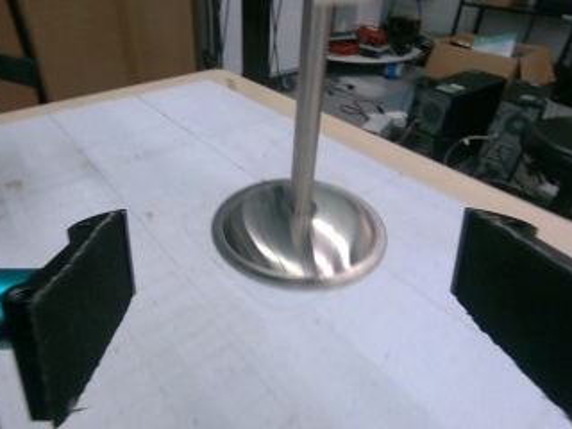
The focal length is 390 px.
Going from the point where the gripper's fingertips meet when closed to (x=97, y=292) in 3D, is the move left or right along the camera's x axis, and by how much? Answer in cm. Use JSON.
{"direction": "left", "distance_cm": 3.7}

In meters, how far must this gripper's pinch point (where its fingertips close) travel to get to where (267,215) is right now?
0.225

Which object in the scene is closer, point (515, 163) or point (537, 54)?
point (515, 163)

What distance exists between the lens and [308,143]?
288 millimetres

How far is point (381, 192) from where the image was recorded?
0.392 meters

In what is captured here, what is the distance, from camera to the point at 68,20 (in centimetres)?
158.0

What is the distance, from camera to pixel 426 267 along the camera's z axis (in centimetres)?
30.7

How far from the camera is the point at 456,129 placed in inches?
63.75

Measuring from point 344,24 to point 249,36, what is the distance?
215.9 centimetres

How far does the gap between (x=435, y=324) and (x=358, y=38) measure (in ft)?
9.717

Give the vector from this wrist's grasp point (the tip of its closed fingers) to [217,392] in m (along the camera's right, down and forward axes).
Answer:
(-0.037, 0.093, 0.101)

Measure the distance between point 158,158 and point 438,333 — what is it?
32.7cm

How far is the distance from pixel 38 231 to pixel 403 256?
0.304 metres

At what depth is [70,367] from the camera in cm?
6.5

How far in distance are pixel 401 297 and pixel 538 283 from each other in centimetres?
21.3

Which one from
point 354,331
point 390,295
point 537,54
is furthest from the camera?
point 537,54

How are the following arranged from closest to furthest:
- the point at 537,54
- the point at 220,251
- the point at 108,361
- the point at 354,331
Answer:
the point at 108,361
the point at 354,331
the point at 220,251
the point at 537,54

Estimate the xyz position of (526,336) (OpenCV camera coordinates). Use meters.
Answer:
(0.046, 0.024, 0.079)

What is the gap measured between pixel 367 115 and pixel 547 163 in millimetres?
1366

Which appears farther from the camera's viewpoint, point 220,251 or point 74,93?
point 74,93

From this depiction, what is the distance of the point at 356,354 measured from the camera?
240mm

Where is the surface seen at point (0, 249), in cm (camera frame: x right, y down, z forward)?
(-23.0, 2.8, 29.2)

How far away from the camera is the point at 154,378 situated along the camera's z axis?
0.216m

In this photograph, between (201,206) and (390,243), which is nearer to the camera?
(390,243)

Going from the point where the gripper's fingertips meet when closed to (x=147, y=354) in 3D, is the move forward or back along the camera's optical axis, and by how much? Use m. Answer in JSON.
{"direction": "forward", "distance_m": 0.116}

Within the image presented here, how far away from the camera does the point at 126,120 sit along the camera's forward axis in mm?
507

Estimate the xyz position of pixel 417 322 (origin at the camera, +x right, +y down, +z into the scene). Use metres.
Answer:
(0.085, 0.071, 0.263)
